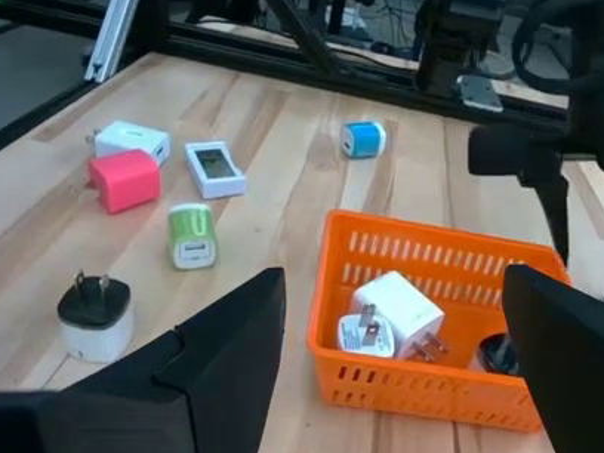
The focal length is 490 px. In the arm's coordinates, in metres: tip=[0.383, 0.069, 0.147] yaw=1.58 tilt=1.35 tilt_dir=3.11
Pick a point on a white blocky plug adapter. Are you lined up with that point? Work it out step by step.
White blocky plug adapter: pixel (391, 313)
Where the gripper would land if lowered vertically: below the picture
Error right in the picture ≈ 0.027 m
Error up in the picture ≈ 0.123 m
Picture right, in the arm's axes = (cos(yaw), sin(yaw)) = (cos(1.58), sin(1.58)) = (-0.009, 1.000)
Picture up, in the arm's axes = (-sin(yaw), cos(yaw)) = (-1.000, -0.009)
Move = error right × picture right + error up × picture up = 0.027 × (-0.009, 1.000) + 0.123 × (-1.000, -0.009) = (-0.123, 0.026) m
Target = tip + move = (0.383, 0.069) + (-0.123, 0.026) = (0.260, 0.095) m
Length of the move = √((-0.123)² + 0.026²) = 0.126 m
Lined up (within 0.02 m)? 0.126 ≥ 0.02, so no
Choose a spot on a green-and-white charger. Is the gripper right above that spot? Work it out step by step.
Green-and-white charger: pixel (193, 237)
Where the gripper would land if lowered vertically: below the picture
Error right in the picture ≈ -0.100 m
Error up in the picture ≈ 0.167 m
Picture right, in the arm's axes = (cos(yaw), sin(yaw)) = (cos(1.58), sin(1.58)) = (-0.009, 1.000)
Picture up, in the arm's axes = (-sin(yaw), cos(yaw)) = (-1.000, -0.009)
Move = error right × picture right + error up × picture up = -0.100 × (-0.009, 1.000) + 0.167 × (-1.000, -0.009) = (-0.166, -0.102) m
Target = tip + move = (0.383, 0.069) + (-0.166, -0.102) = (0.217, -0.033) m
Length of the move = √((-0.166)² + (-0.102)²) = 0.195 m
Lined up (within 0.02 m)? 0.195 ≥ 0.02, so no
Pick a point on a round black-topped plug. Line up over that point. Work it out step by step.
Round black-topped plug: pixel (91, 313)
Where the gripper would land if lowered vertically: below the picture
Error right in the picture ≈ -0.129 m
Error up in the picture ≈ 0.090 m
Picture right, in the arm's axes = (cos(yaw), sin(yaw)) = (cos(1.58), sin(1.58)) = (-0.009, 1.000)
Picture up, in the arm's axes = (-sin(yaw), cos(yaw)) = (-1.000, -0.009)
Move = error right × picture right + error up × picture up = -0.129 × (-0.009, 1.000) + 0.090 × (-1.000, -0.009) = (-0.089, -0.130) m
Target = tip + move = (0.383, 0.069) + (-0.089, -0.130) = (0.294, -0.061) m
Length of the move = √((-0.089)² + (-0.130)²) = 0.158 m
Lined up before moving (within 0.02 m)? 0.158 ≥ 0.02, so no
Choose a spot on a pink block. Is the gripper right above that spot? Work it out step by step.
Pink block: pixel (123, 181)
Where the gripper would land if lowered vertically: below the picture
Error right in the picture ≈ -0.162 m
Error up in the picture ≈ 0.213 m
Picture right, in the arm's axes = (cos(yaw), sin(yaw)) = (cos(1.58), sin(1.58)) = (-0.009, 1.000)
Picture up, in the arm's axes = (-sin(yaw), cos(yaw)) = (-1.000, -0.009)
Move = error right × picture right + error up × picture up = -0.162 × (-0.009, 1.000) + 0.213 × (-1.000, -0.009) = (-0.212, -0.164) m
Target = tip + move = (0.383, 0.069) + (-0.212, -0.164) = (0.171, -0.095) m
Length of the move = √((-0.212)² + (-0.164)²) = 0.268 m
Lined up (within 0.02 m)? 0.268 ≥ 0.02, so no
